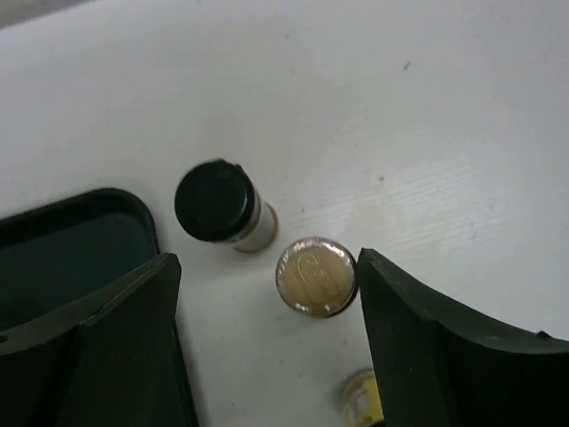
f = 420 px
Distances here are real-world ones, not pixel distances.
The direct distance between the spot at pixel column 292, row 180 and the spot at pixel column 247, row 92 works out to 81 mm.
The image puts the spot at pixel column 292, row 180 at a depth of 310 mm.
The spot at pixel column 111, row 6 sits 355 mm from the camera.
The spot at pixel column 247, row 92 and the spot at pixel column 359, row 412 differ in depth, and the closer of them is the spot at pixel column 359, row 412.
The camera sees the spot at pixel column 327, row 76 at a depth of 321 mm.
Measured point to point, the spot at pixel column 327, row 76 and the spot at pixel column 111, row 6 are 201 mm apart.
